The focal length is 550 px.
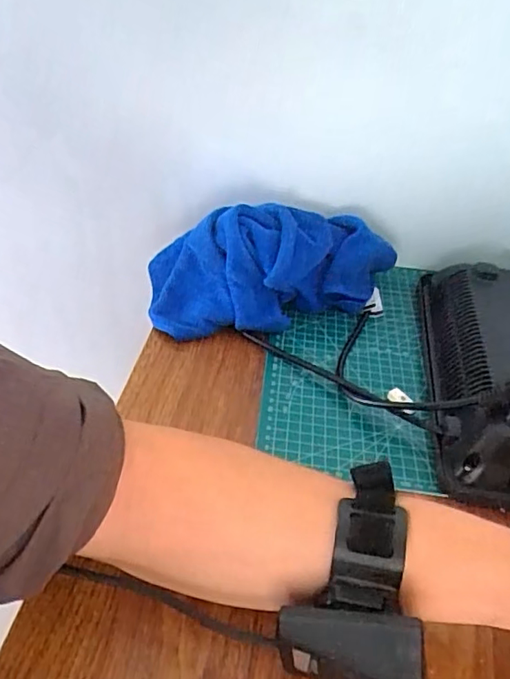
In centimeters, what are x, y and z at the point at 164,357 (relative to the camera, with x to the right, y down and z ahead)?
(-8.1, 1.6, 48.6)

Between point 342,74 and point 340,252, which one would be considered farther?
point 340,252

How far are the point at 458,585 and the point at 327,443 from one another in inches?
7.14

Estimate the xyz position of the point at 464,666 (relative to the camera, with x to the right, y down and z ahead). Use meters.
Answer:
(0.122, 0.191, 0.318)

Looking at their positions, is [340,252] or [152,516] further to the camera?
[340,252]

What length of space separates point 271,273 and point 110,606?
0.299m

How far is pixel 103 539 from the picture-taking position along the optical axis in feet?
0.976

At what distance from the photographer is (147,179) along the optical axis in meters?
0.690

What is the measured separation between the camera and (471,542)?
271mm

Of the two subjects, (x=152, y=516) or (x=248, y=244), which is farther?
(x=248, y=244)

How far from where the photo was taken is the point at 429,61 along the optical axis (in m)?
0.339

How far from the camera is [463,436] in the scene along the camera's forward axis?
409 millimetres

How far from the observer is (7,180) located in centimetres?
72.4

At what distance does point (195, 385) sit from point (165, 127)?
29.0cm

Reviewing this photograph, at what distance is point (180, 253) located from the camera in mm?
529

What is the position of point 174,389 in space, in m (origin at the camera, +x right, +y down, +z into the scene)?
(-0.069, 0.042, 0.462)

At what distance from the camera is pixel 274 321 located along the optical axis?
51.6 cm

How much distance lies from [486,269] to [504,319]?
53 millimetres

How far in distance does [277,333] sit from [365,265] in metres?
0.121

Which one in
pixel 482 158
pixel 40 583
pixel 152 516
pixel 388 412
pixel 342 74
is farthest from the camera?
pixel 482 158

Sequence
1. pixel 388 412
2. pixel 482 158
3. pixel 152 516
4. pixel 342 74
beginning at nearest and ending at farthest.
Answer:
pixel 152 516, pixel 342 74, pixel 388 412, pixel 482 158

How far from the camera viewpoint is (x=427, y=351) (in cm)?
52.0

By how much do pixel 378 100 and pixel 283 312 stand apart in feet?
0.670
